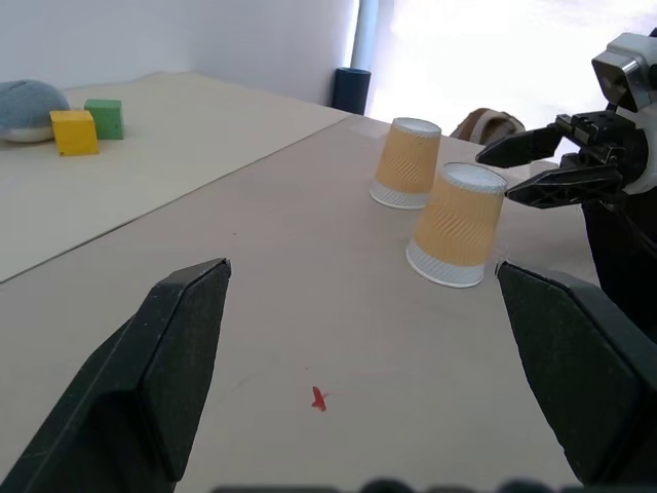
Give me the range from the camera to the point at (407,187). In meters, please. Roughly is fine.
0.43
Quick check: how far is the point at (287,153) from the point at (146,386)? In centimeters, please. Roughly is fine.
50
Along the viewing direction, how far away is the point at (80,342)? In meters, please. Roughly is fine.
0.23
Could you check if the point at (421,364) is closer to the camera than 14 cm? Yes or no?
No
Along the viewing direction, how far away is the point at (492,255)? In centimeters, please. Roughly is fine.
37
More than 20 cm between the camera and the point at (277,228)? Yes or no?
Yes
